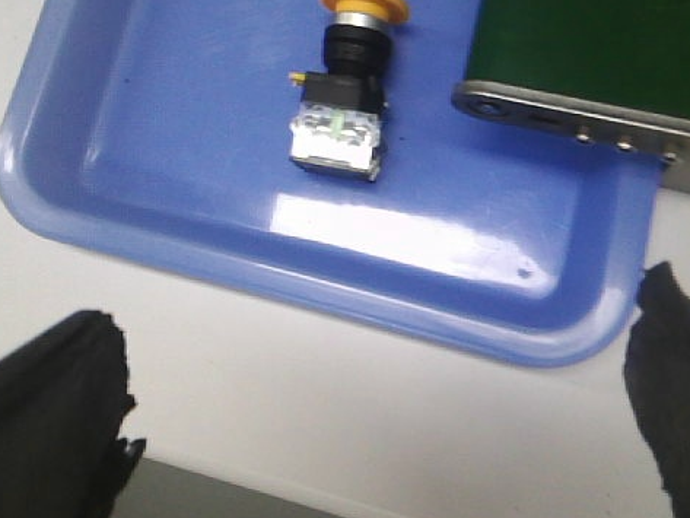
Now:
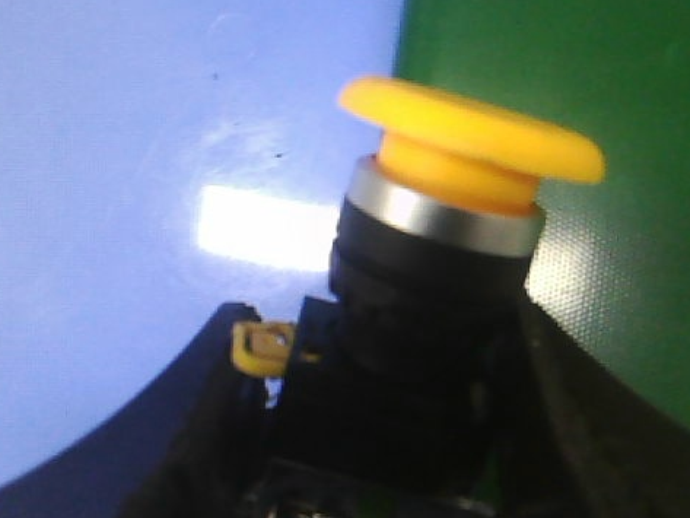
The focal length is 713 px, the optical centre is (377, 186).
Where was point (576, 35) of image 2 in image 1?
out of view
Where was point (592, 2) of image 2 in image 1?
out of view
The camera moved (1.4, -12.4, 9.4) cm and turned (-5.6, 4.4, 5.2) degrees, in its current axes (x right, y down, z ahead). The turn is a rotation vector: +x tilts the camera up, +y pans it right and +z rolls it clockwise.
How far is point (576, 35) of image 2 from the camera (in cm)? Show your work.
In image 1: out of view, so can't triangulate
Depth by eye: about 15.7 cm
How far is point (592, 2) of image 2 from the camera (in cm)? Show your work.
In image 1: out of view, so can't triangulate
Depth by eye: about 15.7 cm
